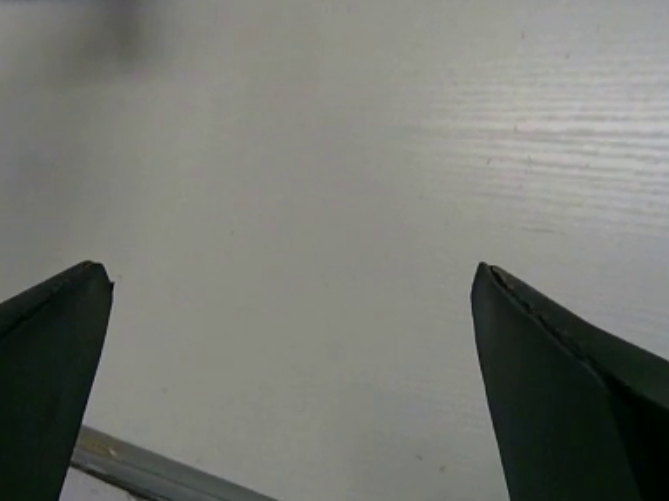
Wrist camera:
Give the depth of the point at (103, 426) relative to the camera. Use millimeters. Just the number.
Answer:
424
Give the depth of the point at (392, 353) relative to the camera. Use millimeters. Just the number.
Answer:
338
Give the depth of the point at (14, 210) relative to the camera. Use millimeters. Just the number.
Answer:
480
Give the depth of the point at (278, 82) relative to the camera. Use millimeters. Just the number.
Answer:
379
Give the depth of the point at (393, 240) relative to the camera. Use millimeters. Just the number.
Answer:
341
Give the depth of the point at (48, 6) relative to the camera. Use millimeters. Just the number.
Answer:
479
